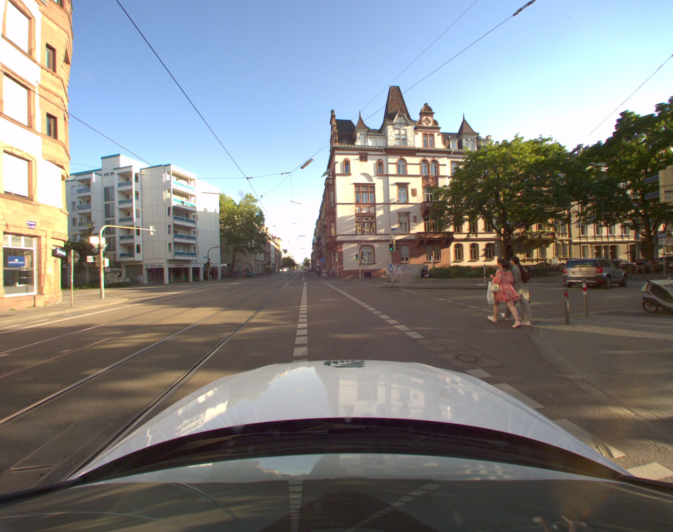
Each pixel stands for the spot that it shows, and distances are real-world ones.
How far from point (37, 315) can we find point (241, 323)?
31.5 feet

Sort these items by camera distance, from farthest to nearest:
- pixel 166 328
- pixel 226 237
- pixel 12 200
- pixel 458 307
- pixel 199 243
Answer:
pixel 226 237, pixel 199 243, pixel 12 200, pixel 458 307, pixel 166 328

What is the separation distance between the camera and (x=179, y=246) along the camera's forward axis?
4202 cm

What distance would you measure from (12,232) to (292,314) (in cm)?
1397

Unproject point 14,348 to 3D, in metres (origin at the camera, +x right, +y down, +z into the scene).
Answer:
(-7.01, 1.78, 5.41)

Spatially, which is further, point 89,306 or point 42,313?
point 89,306

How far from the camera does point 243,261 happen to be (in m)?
65.1

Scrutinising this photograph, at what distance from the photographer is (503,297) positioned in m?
6.32

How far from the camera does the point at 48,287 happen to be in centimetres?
1291

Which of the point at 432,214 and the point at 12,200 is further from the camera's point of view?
the point at 432,214

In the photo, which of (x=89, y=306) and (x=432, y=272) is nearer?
(x=89, y=306)

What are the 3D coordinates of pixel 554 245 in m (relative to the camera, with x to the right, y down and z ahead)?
(31.50, -2.71, 37.16)

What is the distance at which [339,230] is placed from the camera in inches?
1286

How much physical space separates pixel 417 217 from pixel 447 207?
7084 millimetres

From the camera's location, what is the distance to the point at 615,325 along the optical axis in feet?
18.8

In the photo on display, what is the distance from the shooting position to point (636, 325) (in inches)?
222

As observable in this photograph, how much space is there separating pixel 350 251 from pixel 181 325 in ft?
86.8

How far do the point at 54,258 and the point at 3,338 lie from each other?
9823 millimetres

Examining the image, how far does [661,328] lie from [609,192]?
962 inches

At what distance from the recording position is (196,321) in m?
7.77

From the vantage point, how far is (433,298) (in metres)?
11.4

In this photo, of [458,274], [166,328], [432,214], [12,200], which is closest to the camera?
[166,328]

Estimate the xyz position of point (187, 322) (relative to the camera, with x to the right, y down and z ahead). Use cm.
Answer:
(-468, 175, 767)
